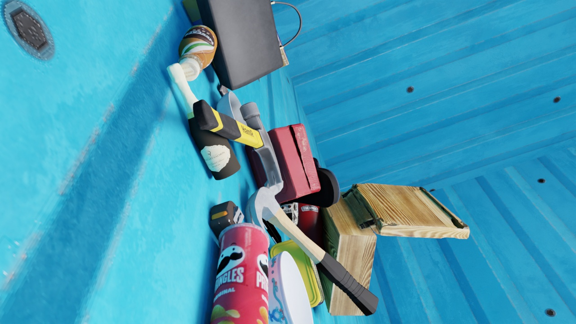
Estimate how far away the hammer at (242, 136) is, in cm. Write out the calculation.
Edges: (193, 105), (283, 183)
Physical span across the line of sight ≈ 19.3 cm
Span in pixels = √((283 - 193)² + (183 - 105)²) = 119 px
Focal length ≈ 410 px
Depth = focal length · physical span / span in pixels = 410 · 19.3 / 119 = 66.5 cm
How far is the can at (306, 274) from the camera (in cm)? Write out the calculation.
Edges: (275, 244), (323, 302)
Physical span across the line of sight ≈ 15.6 cm
Span in pixels = √((323 - 275)² + (302 - 244)²) = 75 px
Depth = focal length · physical span / span in pixels = 410 · 15.6 / 75 = 85.3 cm
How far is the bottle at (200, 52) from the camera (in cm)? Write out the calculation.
Edges: (212, 30), (186, 79)
Physical span across the line of sight ≈ 9.3 cm
Span in pixels = √((212 - 186)² + (79 - 30)²) = 55 px
Depth = focal length · physical span / span in pixels = 410 · 9.3 / 55 = 69.3 cm
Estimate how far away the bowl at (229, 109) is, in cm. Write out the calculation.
Edges: (216, 108), (246, 123)
Physical span across the line of sight ≈ 6.7 cm
Span in pixels = √((246 - 216)² + (123 - 108)²) = 34 px
Depth = focal length · physical span / span in pixels = 410 · 6.7 / 34 = 80.8 cm
